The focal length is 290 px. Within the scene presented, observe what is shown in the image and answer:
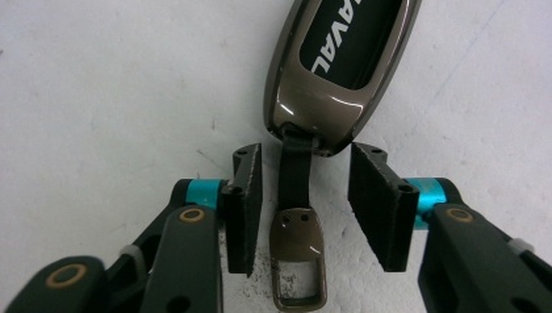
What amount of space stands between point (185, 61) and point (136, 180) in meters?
0.050

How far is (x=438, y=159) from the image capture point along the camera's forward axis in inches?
4.32

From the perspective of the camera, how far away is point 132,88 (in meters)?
0.108

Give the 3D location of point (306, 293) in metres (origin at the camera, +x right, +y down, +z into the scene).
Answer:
(0.012, 0.054, 0.113)

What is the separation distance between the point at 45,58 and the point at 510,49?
0.176 meters

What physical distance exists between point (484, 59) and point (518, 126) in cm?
2.9

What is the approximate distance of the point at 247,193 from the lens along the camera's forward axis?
0.068 meters

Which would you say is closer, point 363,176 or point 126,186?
point 363,176

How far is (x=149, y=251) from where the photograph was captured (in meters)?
0.063

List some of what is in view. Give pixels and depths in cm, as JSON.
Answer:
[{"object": "glossy bronze-and-black car key fob", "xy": [341, 65], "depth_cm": 9.2}]

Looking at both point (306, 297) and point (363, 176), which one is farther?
point (306, 297)

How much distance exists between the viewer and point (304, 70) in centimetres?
8.1

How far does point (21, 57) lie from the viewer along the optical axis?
10.7 cm

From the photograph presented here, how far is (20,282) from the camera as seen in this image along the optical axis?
4.43 inches

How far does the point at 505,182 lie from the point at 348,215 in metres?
0.062

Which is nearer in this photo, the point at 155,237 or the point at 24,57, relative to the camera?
the point at 155,237

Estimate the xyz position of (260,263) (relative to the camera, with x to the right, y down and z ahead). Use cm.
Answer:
(-0.6, 4.2, 11.2)

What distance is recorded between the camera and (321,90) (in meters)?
0.090
